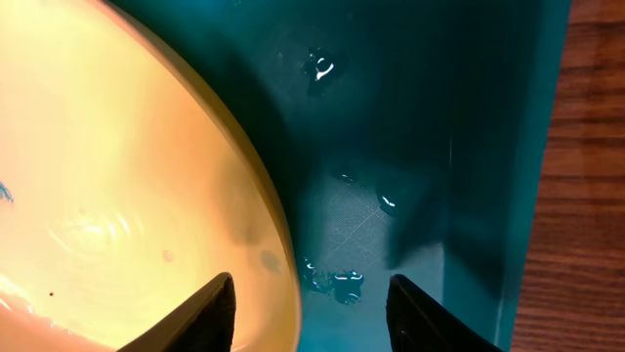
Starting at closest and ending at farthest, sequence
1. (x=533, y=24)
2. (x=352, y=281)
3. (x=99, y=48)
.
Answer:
(x=533, y=24), (x=99, y=48), (x=352, y=281)

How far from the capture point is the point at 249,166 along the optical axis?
93 mm

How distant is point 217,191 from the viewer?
0.099 meters

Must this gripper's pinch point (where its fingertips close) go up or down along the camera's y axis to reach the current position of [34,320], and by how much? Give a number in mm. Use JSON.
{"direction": "down", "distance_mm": 37}

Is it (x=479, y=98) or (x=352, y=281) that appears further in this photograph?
(x=352, y=281)

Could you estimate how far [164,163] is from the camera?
0.099 m

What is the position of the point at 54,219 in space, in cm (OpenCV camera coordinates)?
(-9.9, 1.7, 12.1)

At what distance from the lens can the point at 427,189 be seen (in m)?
0.087

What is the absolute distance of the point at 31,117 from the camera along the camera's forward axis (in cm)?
10.3

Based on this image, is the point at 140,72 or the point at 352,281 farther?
the point at 352,281

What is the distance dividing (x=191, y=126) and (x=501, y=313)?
4.44 inches

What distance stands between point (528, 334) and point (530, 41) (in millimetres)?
91

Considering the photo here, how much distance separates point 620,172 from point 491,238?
3.3 cm

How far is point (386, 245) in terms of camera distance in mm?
99

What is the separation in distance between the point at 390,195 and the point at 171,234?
0.075 meters

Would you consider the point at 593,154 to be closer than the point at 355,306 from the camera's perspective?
Yes

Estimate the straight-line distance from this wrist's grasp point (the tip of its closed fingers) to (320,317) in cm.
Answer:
3.2

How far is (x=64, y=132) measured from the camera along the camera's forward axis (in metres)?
0.102

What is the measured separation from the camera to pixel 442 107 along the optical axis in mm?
76

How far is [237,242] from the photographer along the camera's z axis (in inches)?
4.13

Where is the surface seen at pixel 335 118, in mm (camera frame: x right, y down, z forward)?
(7, -15, 83)

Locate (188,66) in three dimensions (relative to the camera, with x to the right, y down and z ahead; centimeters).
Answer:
(-3.3, -3.0, 8.6)

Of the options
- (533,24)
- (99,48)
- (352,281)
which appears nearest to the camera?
(533,24)

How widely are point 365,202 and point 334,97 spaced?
0.107ft

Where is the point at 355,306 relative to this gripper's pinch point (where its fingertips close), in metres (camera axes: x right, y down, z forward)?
(0.017, 0.013, 0.019)

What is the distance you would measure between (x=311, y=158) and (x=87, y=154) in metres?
0.075

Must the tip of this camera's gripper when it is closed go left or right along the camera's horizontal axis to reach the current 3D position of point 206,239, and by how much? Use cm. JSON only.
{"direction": "left", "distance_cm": 3.5}
